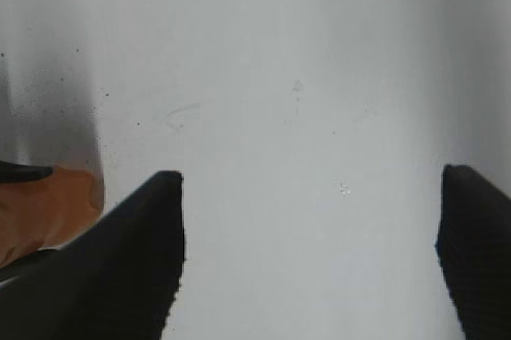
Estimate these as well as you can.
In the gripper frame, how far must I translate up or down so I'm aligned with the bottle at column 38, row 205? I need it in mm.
140 mm down

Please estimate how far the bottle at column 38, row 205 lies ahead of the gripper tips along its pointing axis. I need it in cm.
roughly 19.8 cm

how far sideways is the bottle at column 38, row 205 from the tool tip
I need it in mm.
188 mm to the left

